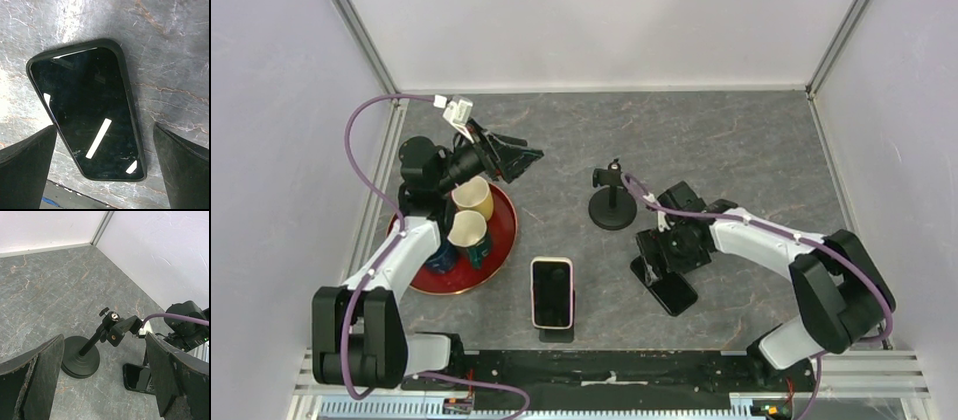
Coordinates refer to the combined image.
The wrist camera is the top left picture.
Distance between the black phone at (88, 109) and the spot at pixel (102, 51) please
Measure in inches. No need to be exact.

approximately 2in

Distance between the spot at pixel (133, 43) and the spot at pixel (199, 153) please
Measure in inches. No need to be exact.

approximately 3in

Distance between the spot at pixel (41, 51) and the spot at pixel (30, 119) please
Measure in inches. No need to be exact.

approximately 3in

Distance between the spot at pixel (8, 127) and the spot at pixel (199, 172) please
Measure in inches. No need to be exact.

approximately 8in

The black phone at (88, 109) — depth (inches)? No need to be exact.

approximately 6in

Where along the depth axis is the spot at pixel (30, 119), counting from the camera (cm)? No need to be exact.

approximately 18cm

